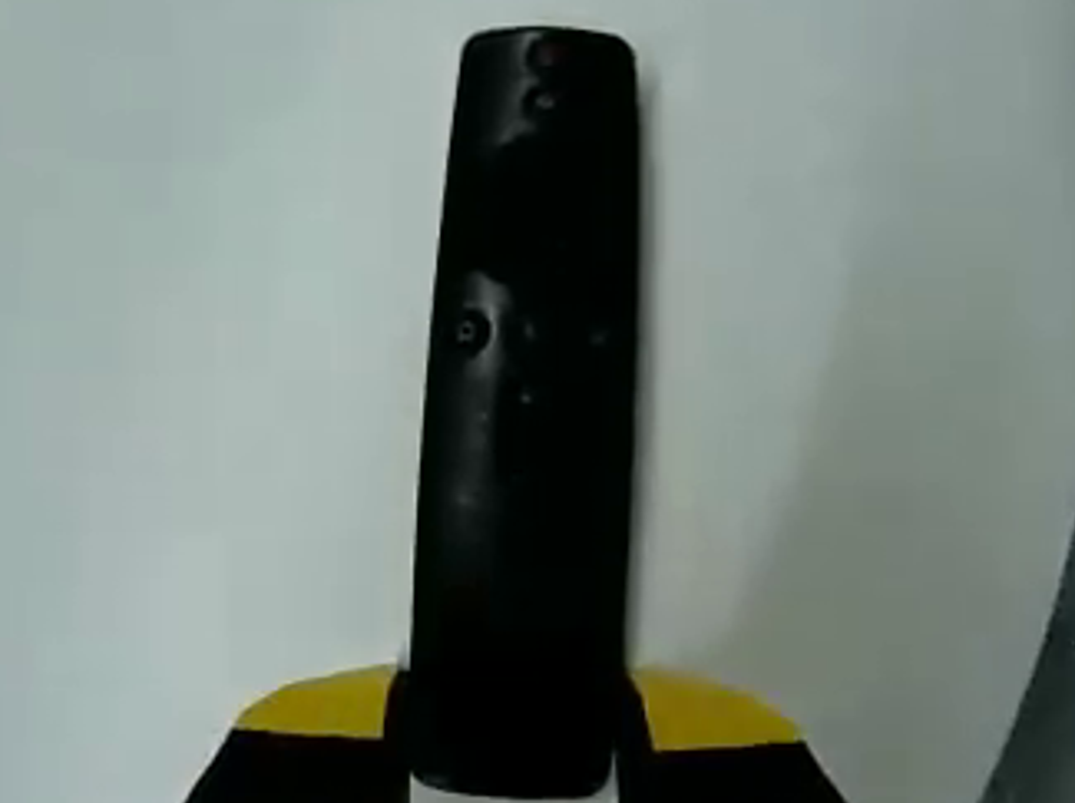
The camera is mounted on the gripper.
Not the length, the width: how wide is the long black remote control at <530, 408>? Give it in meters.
0.036 meters.
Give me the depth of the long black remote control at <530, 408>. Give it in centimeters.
11.7 centimeters.
